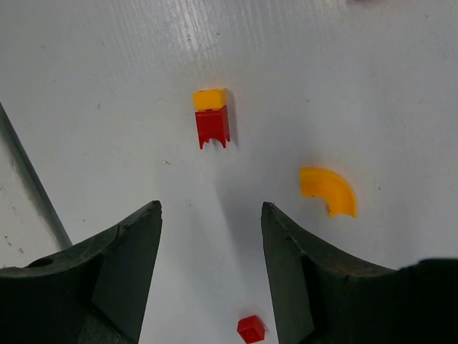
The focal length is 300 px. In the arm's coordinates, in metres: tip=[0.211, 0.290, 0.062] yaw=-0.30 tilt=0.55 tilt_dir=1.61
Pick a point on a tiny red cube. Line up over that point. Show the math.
Tiny red cube: at (250, 328)
Where the gripper would land: (229, 172)
Gap right in the image ≈ 0.019 m
Gap up in the image ≈ -0.125 m
Image right, in the arm's axes = (cos(yaw), sin(yaw)) = (cos(-0.30), sin(-0.30)) = (0.955, -0.296)
Image up, in the arm's axes = (-sin(yaw), cos(yaw)) = (0.296, 0.955)
Move = gap right · image right + gap up · image up = 0.019 · (0.955, -0.296) + (-0.125) · (0.296, 0.955) = (-0.019, -0.125) m
Target = tip + move = (0.211, 0.290) + (-0.019, -0.125) = (0.192, 0.165) m
Length of the move = √((-0.019)² + (-0.125)²) = 0.126 m
Lined up already (within 0.02 m)? 0.126 ≥ 0.02, so no
